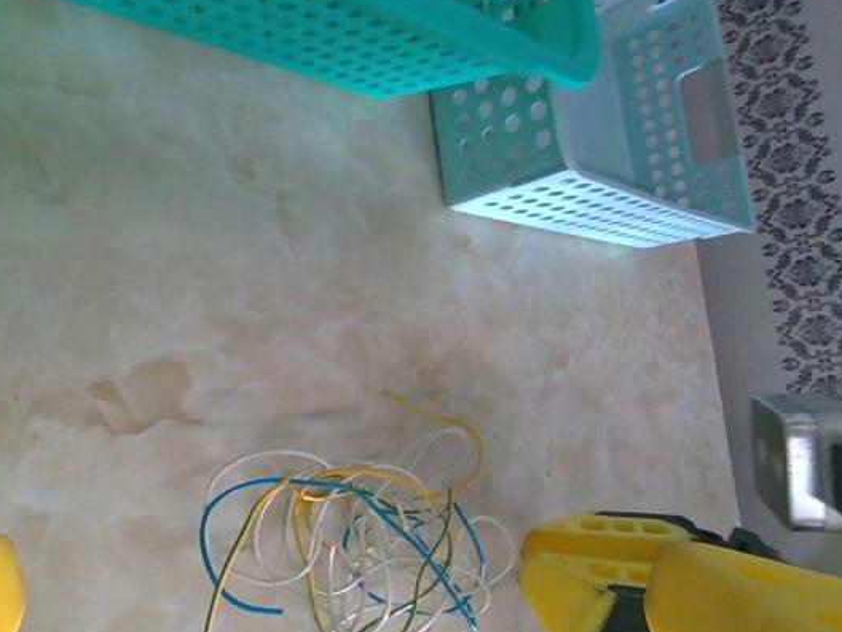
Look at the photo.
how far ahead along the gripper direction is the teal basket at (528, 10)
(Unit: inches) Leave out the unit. 10.4
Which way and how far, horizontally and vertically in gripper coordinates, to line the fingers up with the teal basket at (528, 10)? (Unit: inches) 3.6 to the right; 3.3 up
